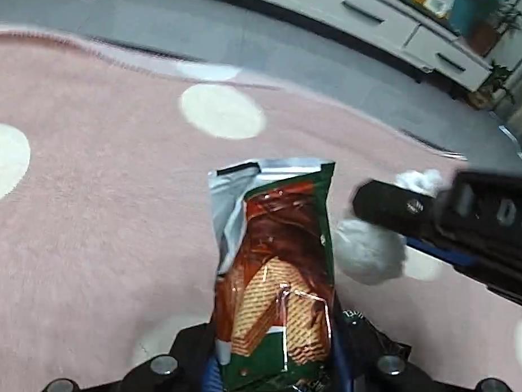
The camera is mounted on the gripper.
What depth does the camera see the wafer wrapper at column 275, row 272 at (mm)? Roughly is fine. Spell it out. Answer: ninety-seven millimetres
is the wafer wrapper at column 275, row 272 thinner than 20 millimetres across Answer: no
